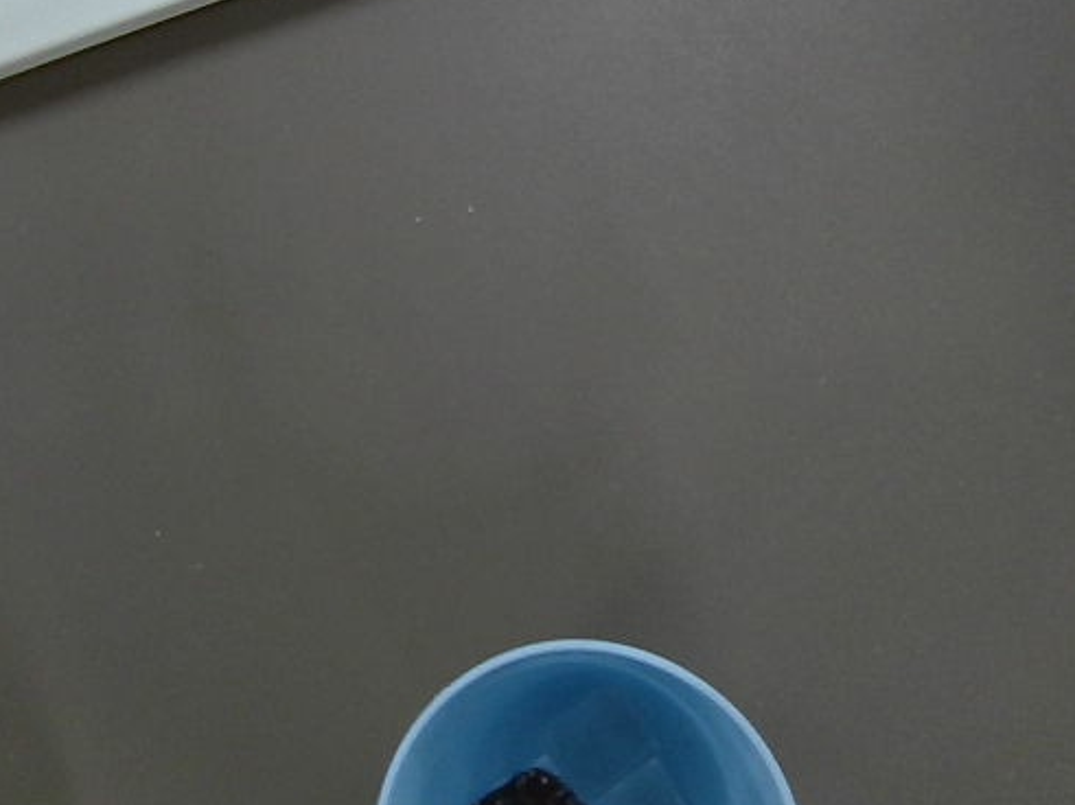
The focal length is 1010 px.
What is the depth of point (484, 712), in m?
0.220
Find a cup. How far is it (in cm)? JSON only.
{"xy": [679, 779], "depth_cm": 24.1}
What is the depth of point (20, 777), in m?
0.281
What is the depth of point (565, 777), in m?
0.250
